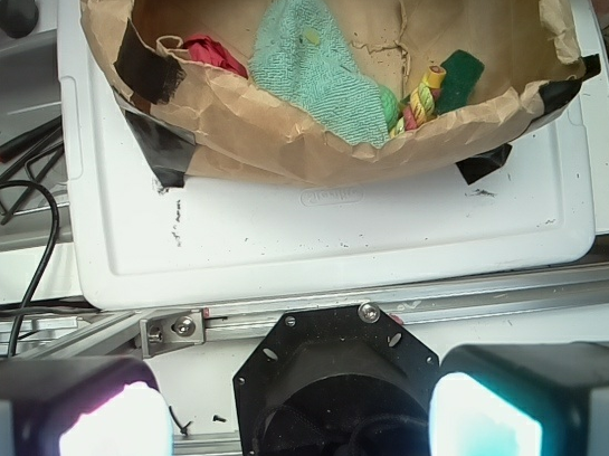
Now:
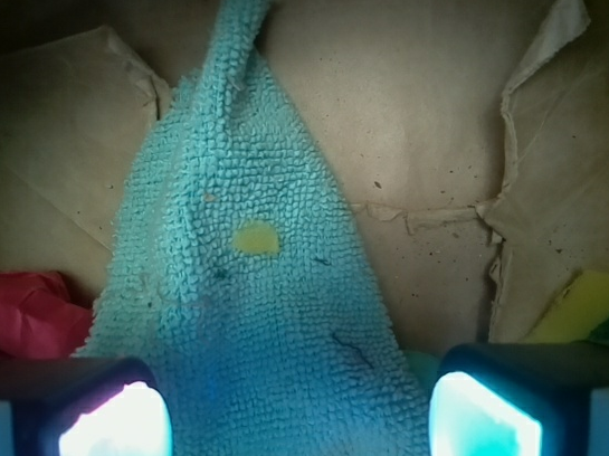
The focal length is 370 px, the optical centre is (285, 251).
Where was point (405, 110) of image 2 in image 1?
[365, 6]
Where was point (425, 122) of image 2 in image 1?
[373, 11]
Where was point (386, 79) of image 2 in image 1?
out of view
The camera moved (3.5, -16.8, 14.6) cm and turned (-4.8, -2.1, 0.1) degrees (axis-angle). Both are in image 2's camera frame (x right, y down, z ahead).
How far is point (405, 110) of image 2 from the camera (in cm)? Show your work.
In image 1: (365, 6)
Lens distortion: too large to triangulate
Depth ≈ 10.9 cm
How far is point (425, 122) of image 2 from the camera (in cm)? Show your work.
In image 1: (373, 11)
Lens distortion: too large to triangulate
Depth ≈ 10.9 cm
